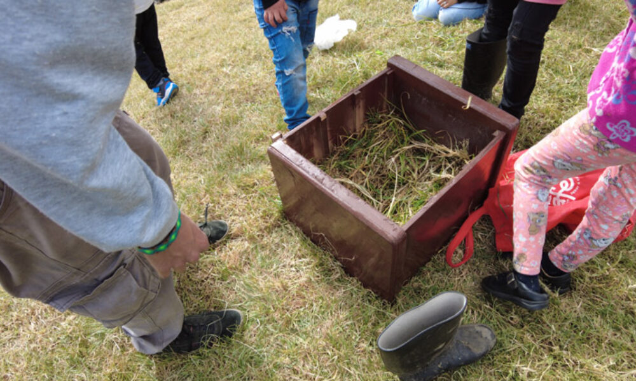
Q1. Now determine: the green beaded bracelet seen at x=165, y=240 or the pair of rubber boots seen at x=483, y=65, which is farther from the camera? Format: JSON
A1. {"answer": "pair of rubber boots"}

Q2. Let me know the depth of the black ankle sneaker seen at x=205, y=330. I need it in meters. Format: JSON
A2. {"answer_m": 1.095}

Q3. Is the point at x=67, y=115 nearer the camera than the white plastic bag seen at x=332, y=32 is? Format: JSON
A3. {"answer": true}

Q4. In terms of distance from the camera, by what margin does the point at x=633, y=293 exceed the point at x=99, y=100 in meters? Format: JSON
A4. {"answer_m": 0.470}

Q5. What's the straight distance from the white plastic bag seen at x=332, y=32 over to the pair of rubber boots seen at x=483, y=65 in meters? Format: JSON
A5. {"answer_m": 0.777}

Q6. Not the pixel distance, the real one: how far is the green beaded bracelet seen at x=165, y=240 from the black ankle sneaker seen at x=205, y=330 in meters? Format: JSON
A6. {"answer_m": 0.429}

